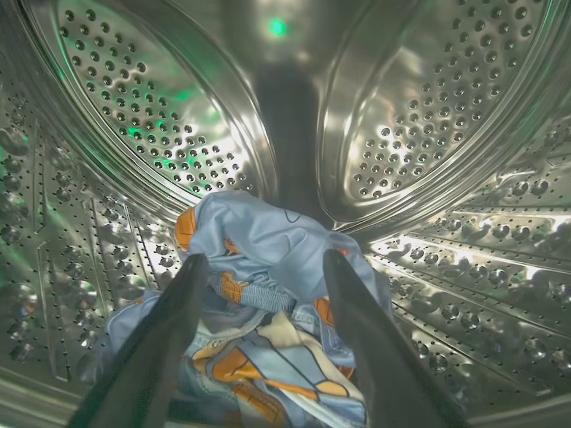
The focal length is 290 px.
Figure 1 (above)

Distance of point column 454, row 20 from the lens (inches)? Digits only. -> 9.3
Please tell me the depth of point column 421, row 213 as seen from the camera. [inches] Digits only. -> 12.0
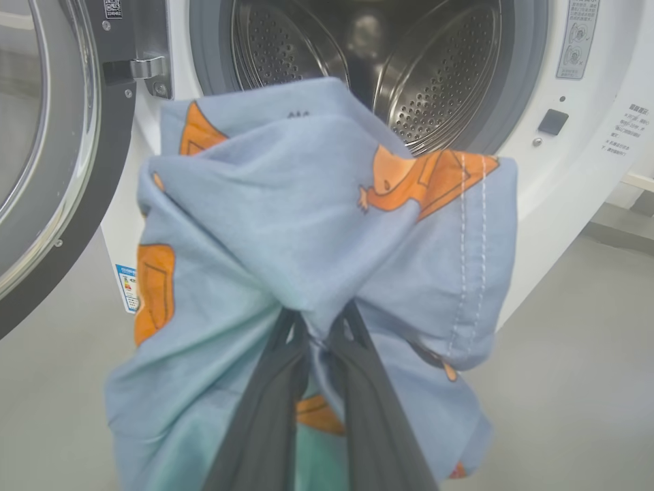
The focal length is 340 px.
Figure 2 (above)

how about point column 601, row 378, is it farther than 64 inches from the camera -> no
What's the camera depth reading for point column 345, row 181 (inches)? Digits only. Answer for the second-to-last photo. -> 12.4
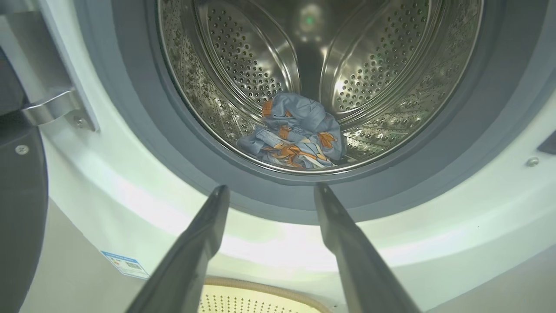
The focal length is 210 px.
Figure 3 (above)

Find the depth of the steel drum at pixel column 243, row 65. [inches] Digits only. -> 19.6
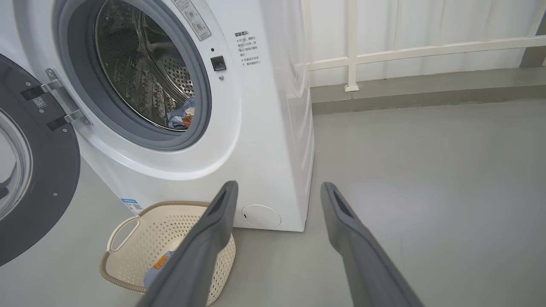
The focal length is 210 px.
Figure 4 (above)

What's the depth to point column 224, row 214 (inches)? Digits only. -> 3.2
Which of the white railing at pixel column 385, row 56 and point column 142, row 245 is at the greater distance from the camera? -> white railing at pixel column 385, row 56
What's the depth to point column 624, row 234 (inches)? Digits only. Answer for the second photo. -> 47.6
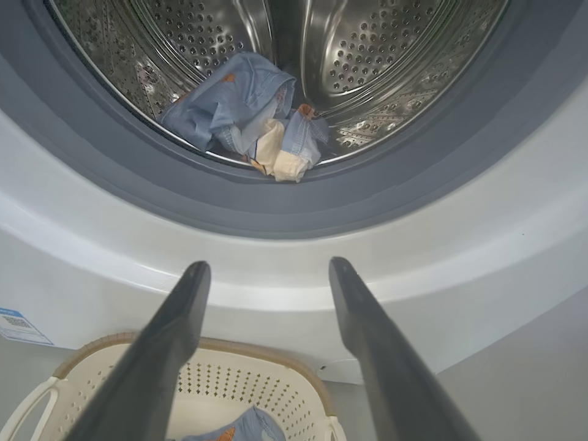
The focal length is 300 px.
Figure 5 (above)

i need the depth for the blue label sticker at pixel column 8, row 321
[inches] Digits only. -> 12.8
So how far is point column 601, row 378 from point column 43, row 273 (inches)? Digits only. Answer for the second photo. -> 38.7
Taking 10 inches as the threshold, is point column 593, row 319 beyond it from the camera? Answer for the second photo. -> yes
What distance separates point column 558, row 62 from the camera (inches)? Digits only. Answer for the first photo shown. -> 8.8
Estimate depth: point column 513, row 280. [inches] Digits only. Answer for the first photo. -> 8.8
